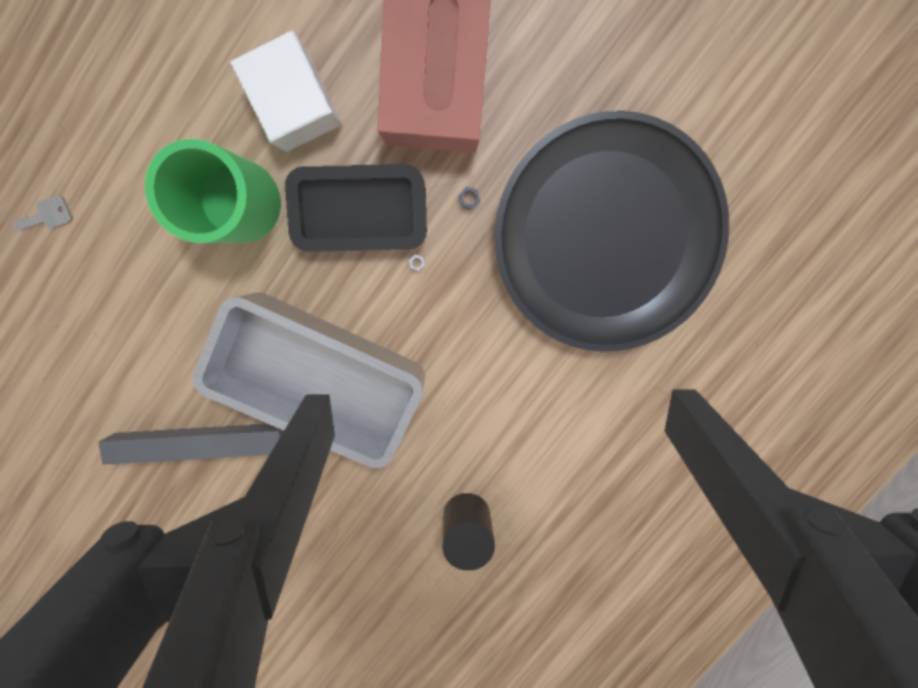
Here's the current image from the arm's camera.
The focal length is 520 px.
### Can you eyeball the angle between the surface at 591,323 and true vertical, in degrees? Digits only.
68

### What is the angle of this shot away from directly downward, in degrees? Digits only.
10

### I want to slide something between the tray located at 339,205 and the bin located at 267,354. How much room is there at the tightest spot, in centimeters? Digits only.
4.0

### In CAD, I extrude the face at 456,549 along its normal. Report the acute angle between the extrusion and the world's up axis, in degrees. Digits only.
0

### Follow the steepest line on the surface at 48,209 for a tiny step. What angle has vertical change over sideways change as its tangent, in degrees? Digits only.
1

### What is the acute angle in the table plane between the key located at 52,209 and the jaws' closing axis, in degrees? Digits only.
17

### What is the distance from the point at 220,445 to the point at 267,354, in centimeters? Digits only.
7.0

